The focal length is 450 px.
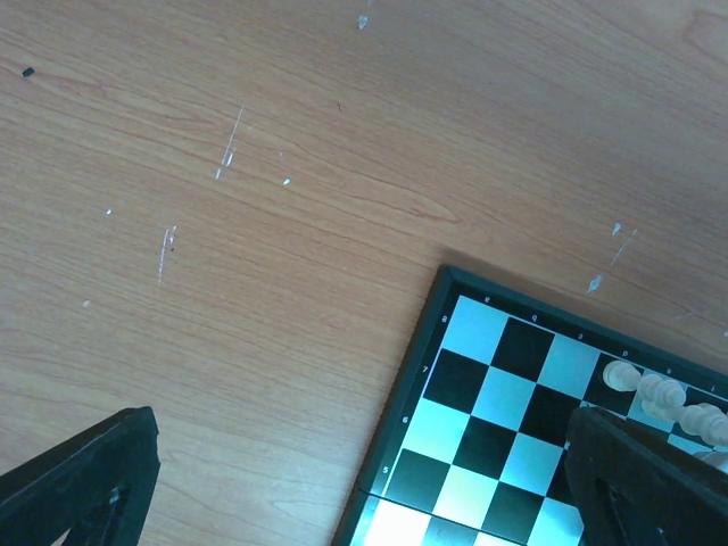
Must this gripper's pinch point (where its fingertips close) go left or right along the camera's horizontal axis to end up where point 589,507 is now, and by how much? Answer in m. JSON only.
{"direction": "right", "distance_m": 0.044}

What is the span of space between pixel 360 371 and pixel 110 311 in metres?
0.151

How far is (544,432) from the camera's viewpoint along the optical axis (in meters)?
0.267

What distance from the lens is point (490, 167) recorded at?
0.909ft

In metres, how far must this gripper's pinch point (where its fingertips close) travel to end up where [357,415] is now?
0.185

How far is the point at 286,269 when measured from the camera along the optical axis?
26.7 cm

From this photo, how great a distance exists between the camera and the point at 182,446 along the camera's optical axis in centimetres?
26.4

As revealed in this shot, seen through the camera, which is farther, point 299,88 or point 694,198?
point 694,198

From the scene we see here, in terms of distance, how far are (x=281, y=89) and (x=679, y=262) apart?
27.8 centimetres

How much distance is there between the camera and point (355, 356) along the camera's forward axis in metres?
0.272

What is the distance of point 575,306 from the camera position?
0.285 meters

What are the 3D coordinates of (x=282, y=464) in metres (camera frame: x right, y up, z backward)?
(-0.047, -0.115, -0.270)

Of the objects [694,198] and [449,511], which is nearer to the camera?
[449,511]

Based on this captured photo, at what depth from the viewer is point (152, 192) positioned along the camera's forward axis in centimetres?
25.8

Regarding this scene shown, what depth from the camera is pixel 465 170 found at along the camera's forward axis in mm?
276

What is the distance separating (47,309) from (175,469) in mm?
119

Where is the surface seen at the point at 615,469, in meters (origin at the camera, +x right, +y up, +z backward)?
(0.045, -0.034, -0.077)

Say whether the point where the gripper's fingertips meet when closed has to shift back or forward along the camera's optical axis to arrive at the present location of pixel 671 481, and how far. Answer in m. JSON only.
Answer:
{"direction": "back", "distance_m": 0.032}

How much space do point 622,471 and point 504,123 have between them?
0.244 m

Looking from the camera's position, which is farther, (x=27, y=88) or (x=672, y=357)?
(x=672, y=357)

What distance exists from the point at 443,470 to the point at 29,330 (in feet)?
0.835

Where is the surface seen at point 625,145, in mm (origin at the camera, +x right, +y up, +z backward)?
(171, 84, -285)

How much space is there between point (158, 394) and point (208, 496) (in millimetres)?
69

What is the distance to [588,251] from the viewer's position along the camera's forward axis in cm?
28.5

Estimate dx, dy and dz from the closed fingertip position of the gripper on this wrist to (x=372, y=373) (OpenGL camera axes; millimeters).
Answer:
(7, -26, -178)
